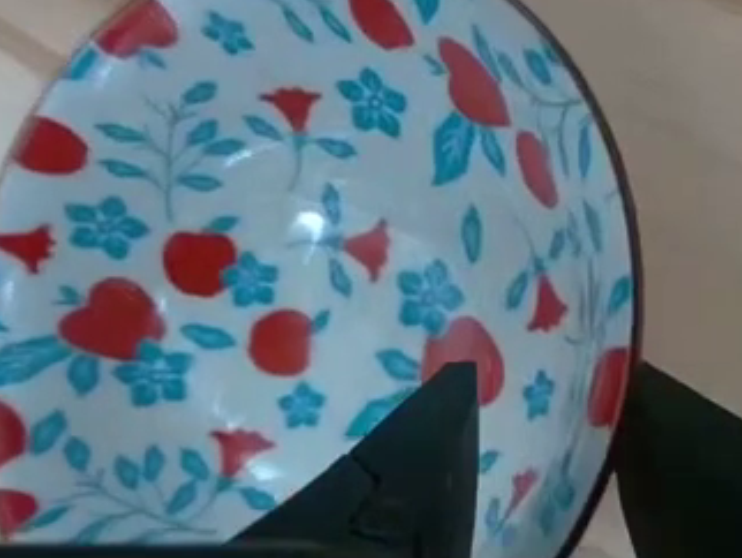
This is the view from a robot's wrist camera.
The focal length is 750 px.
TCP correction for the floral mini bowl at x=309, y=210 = 0.05 meters to the left; 0.01 meters up
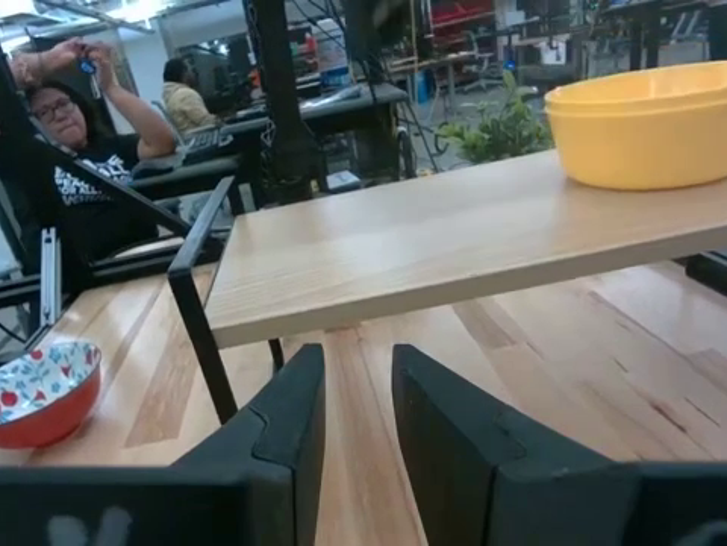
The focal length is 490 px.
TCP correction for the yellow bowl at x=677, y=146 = 0.18 meters to the right; 0.03 meters up
